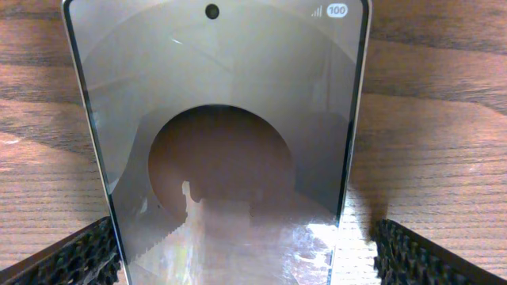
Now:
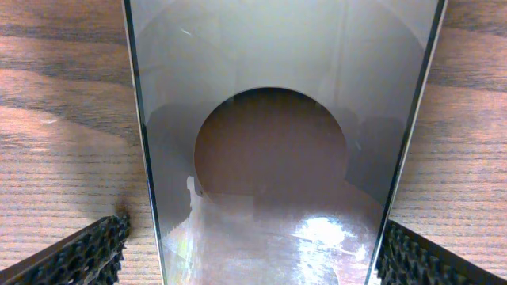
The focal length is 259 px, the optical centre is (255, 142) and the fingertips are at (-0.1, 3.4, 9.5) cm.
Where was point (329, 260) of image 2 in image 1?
[289, 268]
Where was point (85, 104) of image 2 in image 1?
[44, 125]
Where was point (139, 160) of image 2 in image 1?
[99, 176]
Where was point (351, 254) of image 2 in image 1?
[309, 261]
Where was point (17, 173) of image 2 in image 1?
out of view
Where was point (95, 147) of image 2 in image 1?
[58, 165]
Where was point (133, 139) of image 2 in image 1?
[93, 156]
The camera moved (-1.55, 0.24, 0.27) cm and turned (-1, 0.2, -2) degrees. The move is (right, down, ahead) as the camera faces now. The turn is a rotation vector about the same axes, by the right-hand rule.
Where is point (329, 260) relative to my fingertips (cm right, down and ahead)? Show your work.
Same point in image 1: (289, 268)
Lens distortion: small
With the camera's turn undone = (289, 268) rotated by (1, -0.2, 2) degrees = (284, 263)
Parallax in x = 284 - 329 = -45 px
Pixels from centre = 284 - 255 = 29 px
Depth = (focal length × move right - pixels from centre × move ahead) / parallax = (259 × (-1.55) - 29 × 0.27) / (-45) = (-401.45 - 7.83) / (-45) = -409.28 / (-45) = 9.1 cm
Right of the camera = (x - centre x) × depth / focal length = (329 - 255) × 9.1 / 259 = 2.6 cm
Down from the camera = (y - centre y) × depth / focal length = (260 - 142) × 9.1 / 259 = 4.1 cm
Offset = (right, down, depth) - fingertips = (2.6, 4.1, 9.1) - (-0.1, 3.4, 9.5) = (2.7, 0.7, -0.4) cm
Between the fingers? maybe
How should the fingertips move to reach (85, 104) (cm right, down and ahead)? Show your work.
Same point in image 1: (44, 125)
Lens distortion: small
With the camera's turn undone = (44, 125) rotated by (1, -0.2, 2) degrees = (43, 113)
Parallax in x = 43 - 85 = -42 px
Pixels from centre = 43 - 255 = -212 px
Depth = (focal length × move right - pixels from centre × move ahead) / parallax = (259 × (-1.55) - (-212) × 0.27) / (-42) = (-401.45 - (-57.24)) / (-42) = -344.21 / (-42) = 8.2 cm
Right of the camera = (x - centre x) × depth / focal length = (85 - 255) × 8.2 / 259 = -5.4 cm
Down from the camera = (y - centre y) × depth / focal length = (104 - 142) × 8.2 / 259 = -1.2 cm
Offset = (right, down, depth) - fingertips = (-5.4, -1.2, 8.2) - (-0.1, 3.4, 9.5) = (-5.3, -4.6, -1.3) cm
Between the fingers? no
